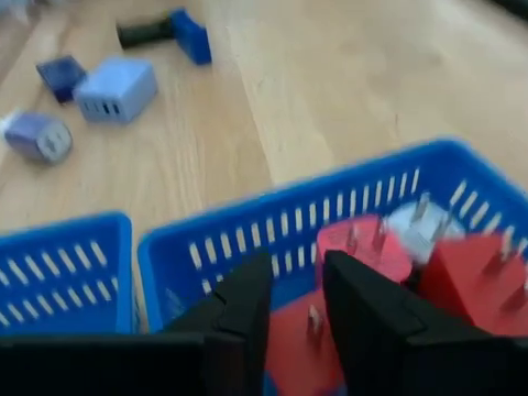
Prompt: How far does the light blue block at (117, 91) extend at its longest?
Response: About 7.1 cm, I think.

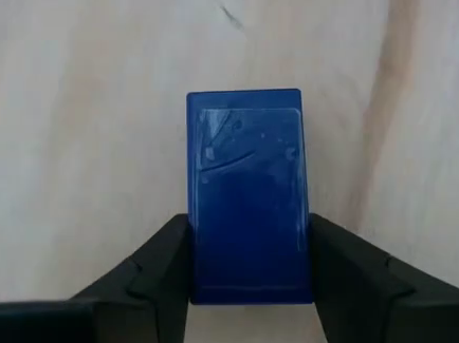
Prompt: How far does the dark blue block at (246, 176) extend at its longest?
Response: About 5.7 cm, I think.

